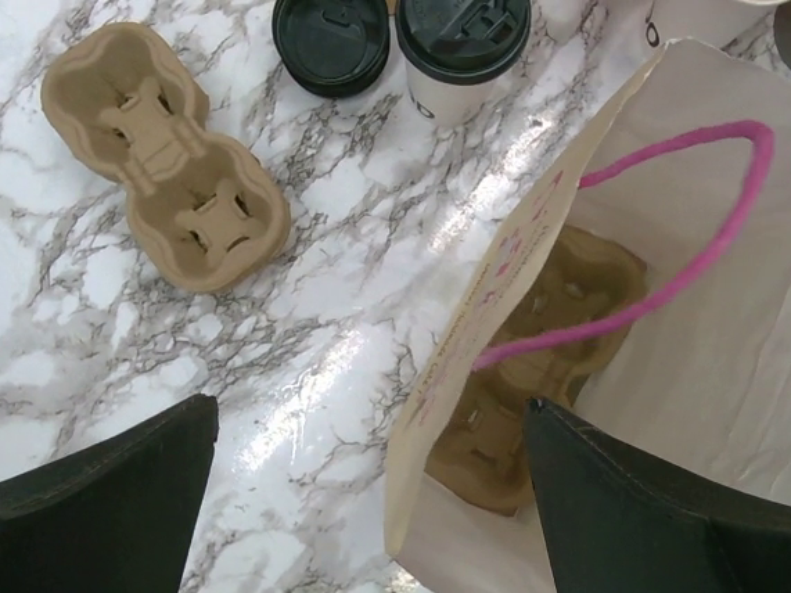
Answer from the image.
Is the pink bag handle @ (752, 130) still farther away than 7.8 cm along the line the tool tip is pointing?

yes

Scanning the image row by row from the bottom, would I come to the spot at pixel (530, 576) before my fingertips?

yes

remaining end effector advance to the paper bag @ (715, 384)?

about 7 cm

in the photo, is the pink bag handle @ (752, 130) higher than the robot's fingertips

yes

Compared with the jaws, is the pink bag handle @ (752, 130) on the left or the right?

right

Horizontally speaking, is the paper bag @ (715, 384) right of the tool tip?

yes

